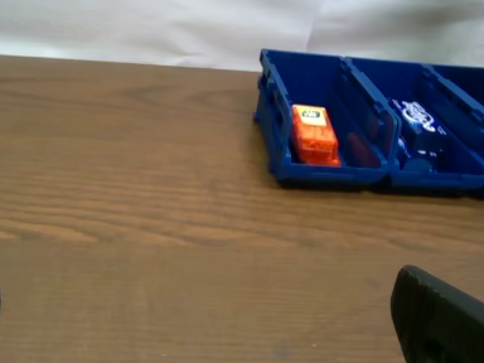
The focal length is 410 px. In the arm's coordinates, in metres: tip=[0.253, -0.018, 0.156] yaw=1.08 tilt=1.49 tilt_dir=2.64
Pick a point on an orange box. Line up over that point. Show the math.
Orange box: at (314, 138)
Going straight down, the gripper lands: below the picture
Offset right in the picture: about 0.118 m
Offset up in the picture: about 0.278 m
Picture right, in the arm's axes = (cos(yaw), sin(yaw)) = (cos(1.08), sin(1.08)) = (0.471, 0.882)
Picture up, in the arm's axes = (-sin(yaw), cos(yaw)) = (-0.882, 0.471)
Move = offset right * picture right + offset up * picture up = 0.118 * (0.471, 0.882) + 0.278 * (-0.882, 0.471) = (-0.190, 0.235) m
Goal = tip + move = (0.253, -0.018) + (-0.190, 0.235) = (0.063, 0.217) m
Distance to move = sqrt((-0.190)^2 + 0.235^2) = 0.302 m
Lined up already (within 0.02 m)? 0.302 >= 0.02, so no
